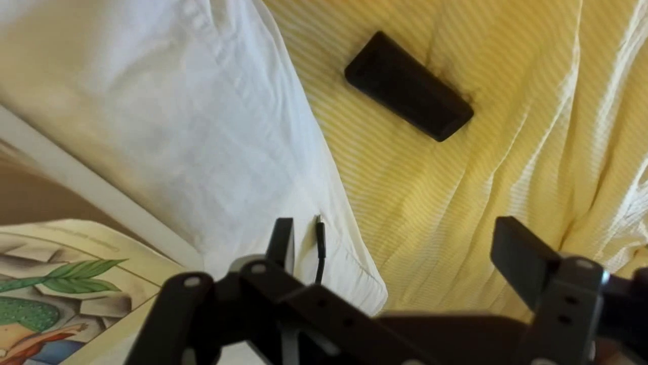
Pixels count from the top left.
depth of the remote at (409,86) 37.0 cm
Not the length, the width: how wide is the remote at (409,86)? 5.3 cm
